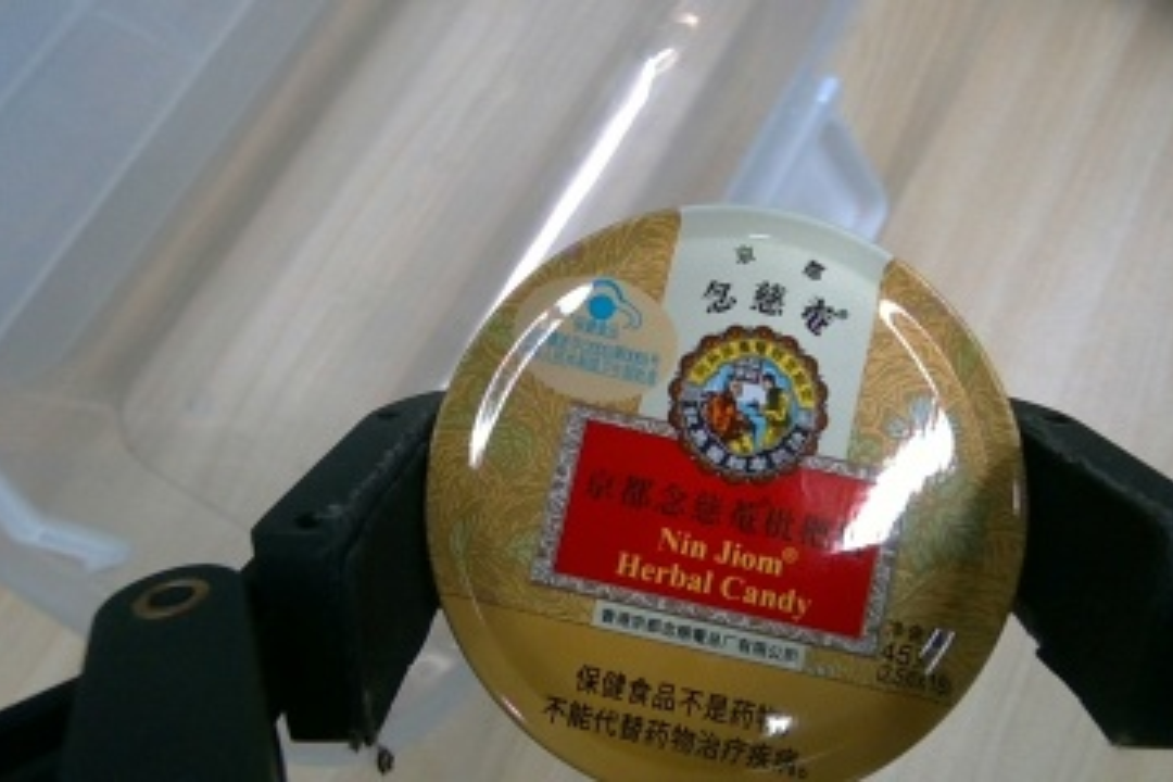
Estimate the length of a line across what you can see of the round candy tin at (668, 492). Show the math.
Physical size ≈ 6.7 cm
Opposite edges: (428, 492), (1021, 492)
Size in pixels = 1021 − 428 = 593 px
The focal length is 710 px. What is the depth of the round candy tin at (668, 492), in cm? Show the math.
Distance from the camera = focal length × physical size / size in pixels = 710 × 6.7 / 593 = 8.0 cm
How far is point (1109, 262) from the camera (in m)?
0.264
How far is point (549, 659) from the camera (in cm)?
7.8
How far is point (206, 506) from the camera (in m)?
0.251
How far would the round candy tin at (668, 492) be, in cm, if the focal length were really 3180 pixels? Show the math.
Distance from the camera = focal length × physical size / size in pixels = 3180 × 6.7 / 593 = 35.9 cm
